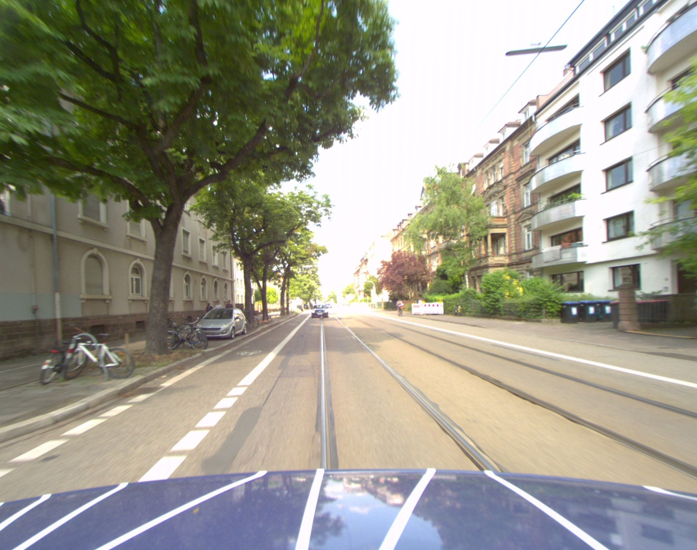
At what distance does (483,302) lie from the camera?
23.0 meters

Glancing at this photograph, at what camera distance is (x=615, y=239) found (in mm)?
20356

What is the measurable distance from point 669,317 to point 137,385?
17775mm

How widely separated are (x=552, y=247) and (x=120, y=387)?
92.1 feet

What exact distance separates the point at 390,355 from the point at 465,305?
18.6 metres

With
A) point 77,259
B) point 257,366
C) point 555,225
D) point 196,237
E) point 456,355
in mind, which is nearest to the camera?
point 257,366

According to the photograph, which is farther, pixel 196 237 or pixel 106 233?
pixel 196 237

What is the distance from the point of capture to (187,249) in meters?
21.8

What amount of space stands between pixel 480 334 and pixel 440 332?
1643mm

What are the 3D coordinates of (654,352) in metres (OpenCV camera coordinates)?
(8.20, 2.15, 9.47)

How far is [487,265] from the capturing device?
3108cm

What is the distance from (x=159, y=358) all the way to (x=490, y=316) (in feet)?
66.4

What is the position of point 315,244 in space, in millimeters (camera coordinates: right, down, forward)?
(-4050, -3384, 38080)

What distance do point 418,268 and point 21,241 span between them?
135 feet

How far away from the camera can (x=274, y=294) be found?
74721 millimetres

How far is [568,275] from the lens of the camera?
26398 millimetres

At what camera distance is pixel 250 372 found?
25.5 feet

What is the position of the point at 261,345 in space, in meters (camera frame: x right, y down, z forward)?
(-3.66, 2.94, 13.08)

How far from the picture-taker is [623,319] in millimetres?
12754

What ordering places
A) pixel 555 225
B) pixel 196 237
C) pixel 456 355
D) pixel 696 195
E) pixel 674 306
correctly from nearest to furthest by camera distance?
pixel 456 355 < pixel 696 195 < pixel 674 306 < pixel 196 237 < pixel 555 225

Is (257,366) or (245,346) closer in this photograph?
(257,366)

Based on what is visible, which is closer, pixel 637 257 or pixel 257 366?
pixel 257 366

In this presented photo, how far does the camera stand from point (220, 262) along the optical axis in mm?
28715
